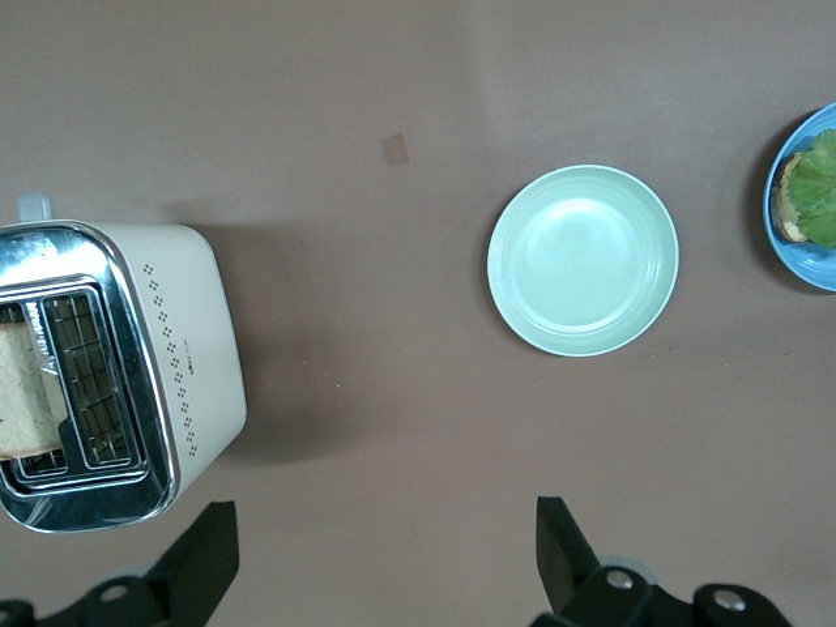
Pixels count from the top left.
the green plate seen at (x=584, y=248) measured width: 7.9in
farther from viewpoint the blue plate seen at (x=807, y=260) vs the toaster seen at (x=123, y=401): The blue plate
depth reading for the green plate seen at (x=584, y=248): 21.3in
